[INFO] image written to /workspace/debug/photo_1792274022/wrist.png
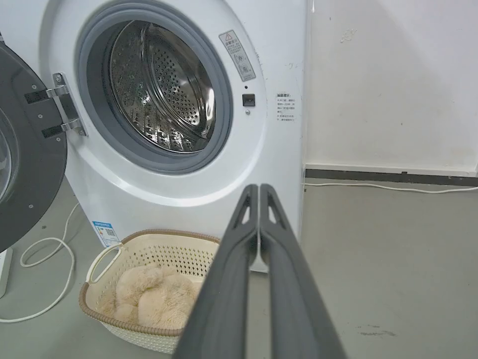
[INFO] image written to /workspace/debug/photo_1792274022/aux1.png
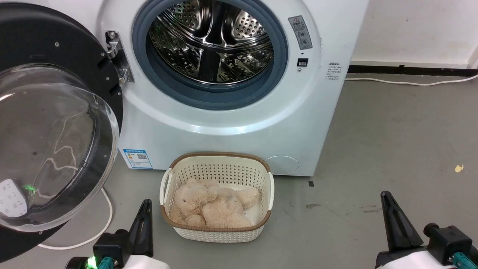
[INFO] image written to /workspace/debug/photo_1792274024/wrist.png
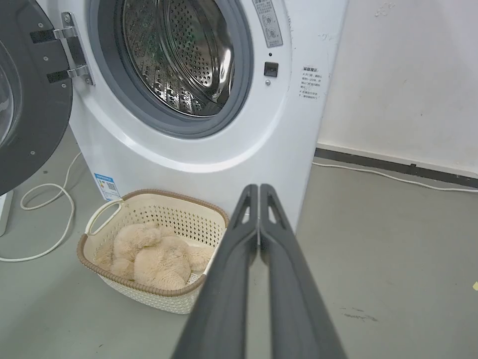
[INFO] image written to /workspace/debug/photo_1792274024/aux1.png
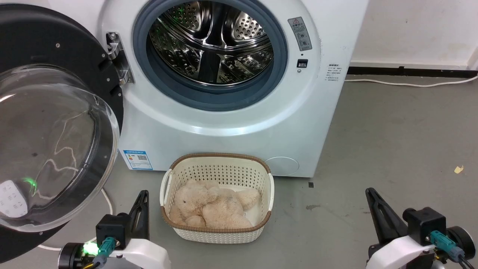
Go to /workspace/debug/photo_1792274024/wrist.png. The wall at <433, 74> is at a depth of 28.8 inches.
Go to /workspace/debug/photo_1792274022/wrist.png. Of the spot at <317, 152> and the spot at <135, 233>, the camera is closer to the spot at <135, 233>.
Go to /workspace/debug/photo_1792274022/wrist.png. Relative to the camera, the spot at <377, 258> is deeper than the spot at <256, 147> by 8.3 inches.
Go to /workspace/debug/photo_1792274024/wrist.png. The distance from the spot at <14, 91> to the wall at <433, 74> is 42.7 inches.
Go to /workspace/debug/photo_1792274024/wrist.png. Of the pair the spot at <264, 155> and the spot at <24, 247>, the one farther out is the spot at <24, 247>.
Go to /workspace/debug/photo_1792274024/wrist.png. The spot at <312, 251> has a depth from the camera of 27.2 inches.
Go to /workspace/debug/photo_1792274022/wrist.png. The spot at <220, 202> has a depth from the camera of 22.0 inches.
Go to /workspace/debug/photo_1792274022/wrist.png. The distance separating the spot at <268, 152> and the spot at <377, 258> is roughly 19.8 inches.
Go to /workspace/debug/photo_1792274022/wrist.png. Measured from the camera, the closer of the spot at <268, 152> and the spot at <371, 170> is the spot at <268, 152>.
